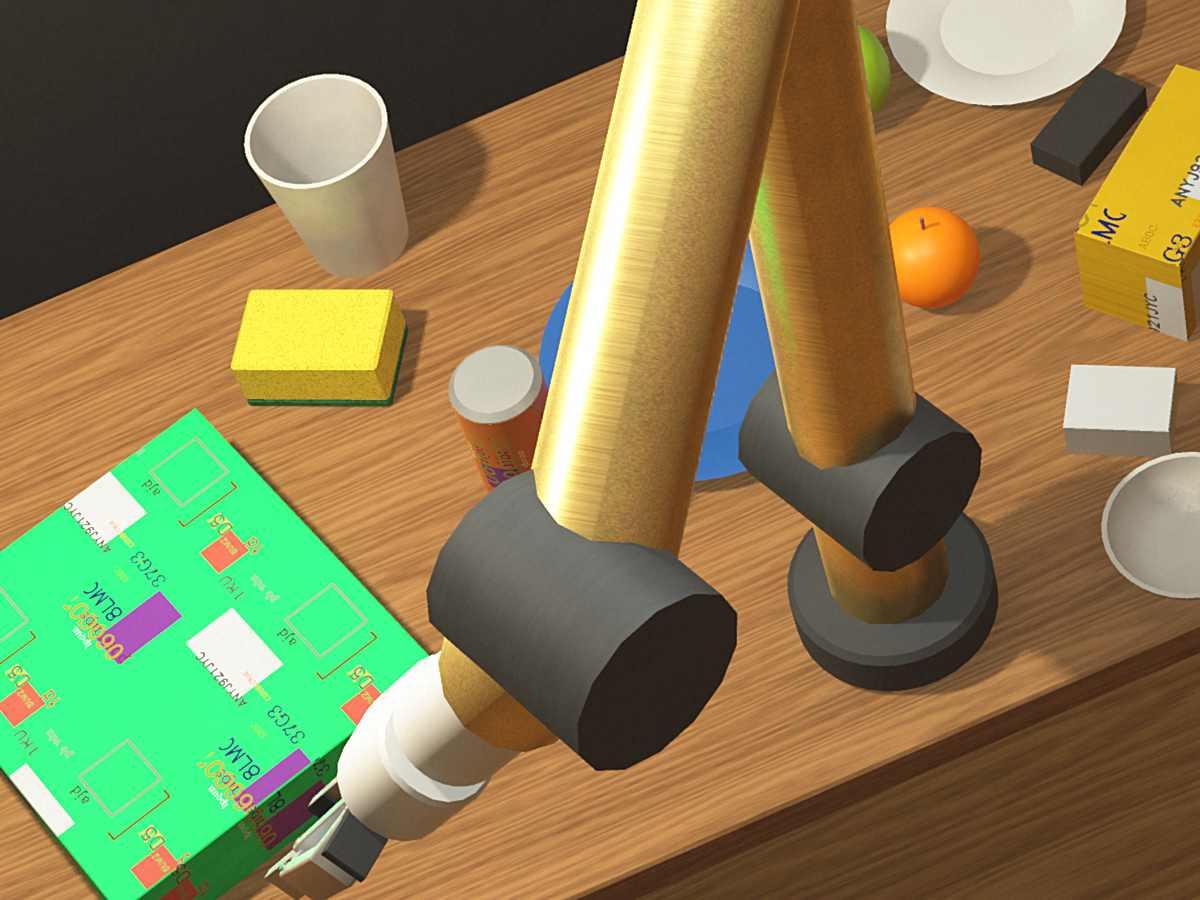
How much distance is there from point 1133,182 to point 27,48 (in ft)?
2.308

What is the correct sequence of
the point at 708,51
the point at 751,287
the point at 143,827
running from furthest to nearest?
the point at 751,287
the point at 143,827
the point at 708,51

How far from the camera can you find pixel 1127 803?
103.11 inches

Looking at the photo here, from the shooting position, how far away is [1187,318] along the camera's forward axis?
1.970m

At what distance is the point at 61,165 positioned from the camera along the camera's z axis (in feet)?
7.413

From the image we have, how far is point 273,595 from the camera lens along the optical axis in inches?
76.80

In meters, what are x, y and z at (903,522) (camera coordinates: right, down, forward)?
(0.156, 0.037, 1.774)

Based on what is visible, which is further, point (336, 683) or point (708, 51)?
point (336, 683)

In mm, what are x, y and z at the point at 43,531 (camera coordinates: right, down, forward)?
(-324, 47, 2010)

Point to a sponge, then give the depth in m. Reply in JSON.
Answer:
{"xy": [320, 347], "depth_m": 2.059}

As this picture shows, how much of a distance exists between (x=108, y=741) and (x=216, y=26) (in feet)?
1.732

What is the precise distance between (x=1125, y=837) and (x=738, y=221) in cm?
129.5

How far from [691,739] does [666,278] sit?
0.556 metres

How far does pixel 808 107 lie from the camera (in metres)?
1.541

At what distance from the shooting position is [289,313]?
2.078m

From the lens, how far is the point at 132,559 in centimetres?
198.5

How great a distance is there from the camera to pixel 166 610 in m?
1.960

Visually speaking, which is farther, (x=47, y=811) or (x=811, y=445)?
(x=47, y=811)

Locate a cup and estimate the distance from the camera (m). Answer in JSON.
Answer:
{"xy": [323, 149], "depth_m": 2.134}
